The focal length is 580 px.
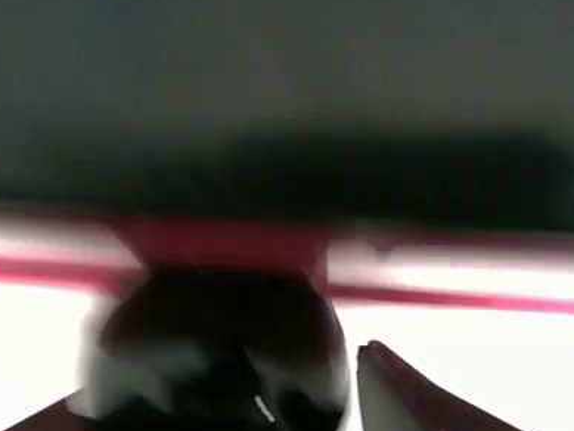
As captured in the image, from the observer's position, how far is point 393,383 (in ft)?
0.37

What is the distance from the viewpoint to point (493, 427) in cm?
8.9

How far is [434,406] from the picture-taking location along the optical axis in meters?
0.10

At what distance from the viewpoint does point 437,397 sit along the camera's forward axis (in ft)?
0.34
